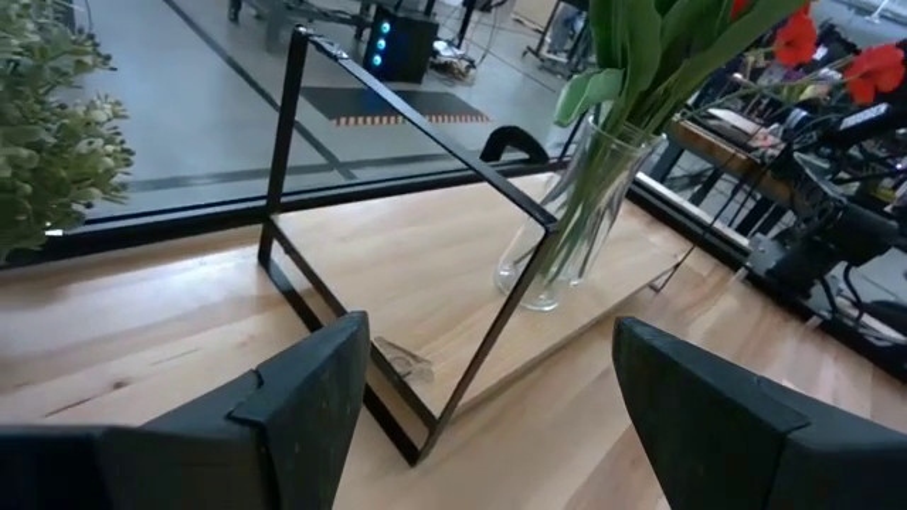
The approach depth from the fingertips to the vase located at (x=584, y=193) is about 9 inches.
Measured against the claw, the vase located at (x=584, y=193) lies right.
